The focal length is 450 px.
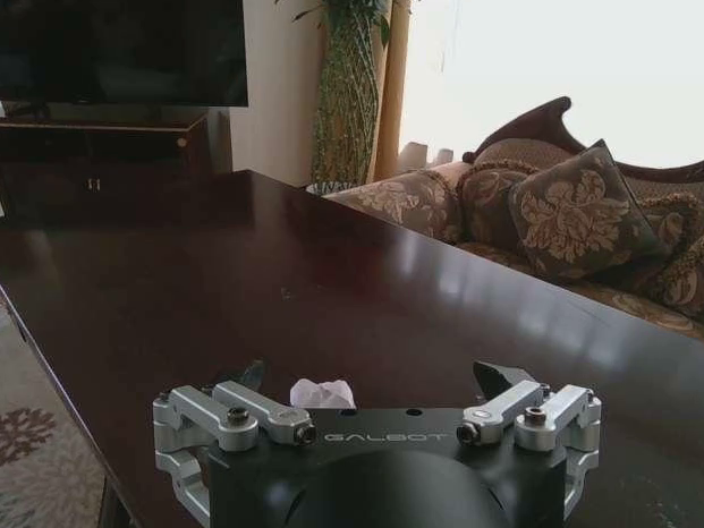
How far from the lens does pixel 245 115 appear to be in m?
2.592

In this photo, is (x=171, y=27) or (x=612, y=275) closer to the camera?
(x=612, y=275)

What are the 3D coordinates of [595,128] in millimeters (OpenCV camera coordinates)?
(1116, -621, 2031)

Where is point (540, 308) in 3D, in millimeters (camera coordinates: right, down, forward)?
(196, 47, 461)

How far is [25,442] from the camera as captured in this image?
124.6cm

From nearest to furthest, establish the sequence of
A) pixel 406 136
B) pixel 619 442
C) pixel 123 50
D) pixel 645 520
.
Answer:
pixel 645 520, pixel 619 442, pixel 123 50, pixel 406 136

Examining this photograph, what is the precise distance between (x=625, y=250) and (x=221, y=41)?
6.451ft

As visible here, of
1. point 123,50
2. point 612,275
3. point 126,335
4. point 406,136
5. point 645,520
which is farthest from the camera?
point 406,136

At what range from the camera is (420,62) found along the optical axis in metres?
2.561

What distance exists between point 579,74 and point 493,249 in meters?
1.091

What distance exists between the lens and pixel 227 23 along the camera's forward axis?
2114mm

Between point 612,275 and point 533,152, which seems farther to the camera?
point 533,152

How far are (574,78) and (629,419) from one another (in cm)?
211.3

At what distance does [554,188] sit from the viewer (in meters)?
1.322

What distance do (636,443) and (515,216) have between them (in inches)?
45.26

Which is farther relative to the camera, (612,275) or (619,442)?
(612,275)

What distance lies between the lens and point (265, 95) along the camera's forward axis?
8.680ft

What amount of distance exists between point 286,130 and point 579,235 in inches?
81.62

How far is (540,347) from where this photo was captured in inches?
15.87

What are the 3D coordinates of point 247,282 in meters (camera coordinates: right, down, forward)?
(-0.113, 0.020, 0.481)

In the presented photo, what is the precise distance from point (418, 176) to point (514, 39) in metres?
1.092

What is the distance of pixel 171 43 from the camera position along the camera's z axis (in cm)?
209.5

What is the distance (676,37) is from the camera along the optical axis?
1.746 meters
